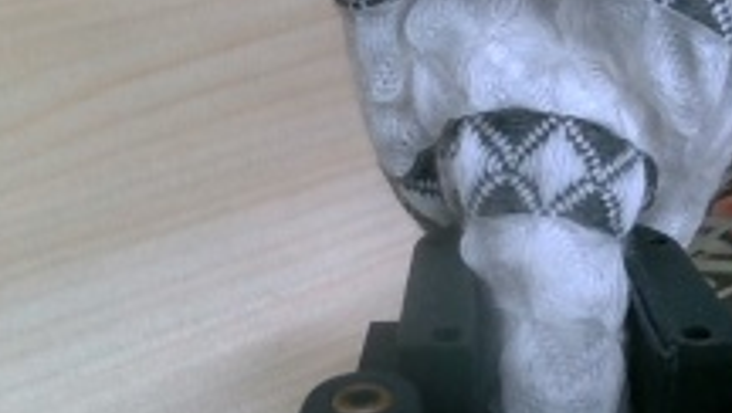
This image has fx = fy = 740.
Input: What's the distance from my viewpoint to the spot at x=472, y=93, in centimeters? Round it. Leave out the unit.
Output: 8
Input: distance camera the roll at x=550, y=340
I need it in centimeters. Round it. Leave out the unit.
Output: 8
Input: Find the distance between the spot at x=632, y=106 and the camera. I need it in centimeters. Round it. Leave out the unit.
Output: 8
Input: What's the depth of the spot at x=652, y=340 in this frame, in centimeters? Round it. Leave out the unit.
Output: 7
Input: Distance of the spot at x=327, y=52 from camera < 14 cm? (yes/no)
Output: No.
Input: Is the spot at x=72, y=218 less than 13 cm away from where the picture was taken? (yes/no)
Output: No.
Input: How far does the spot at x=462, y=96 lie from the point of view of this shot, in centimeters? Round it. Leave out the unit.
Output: 8
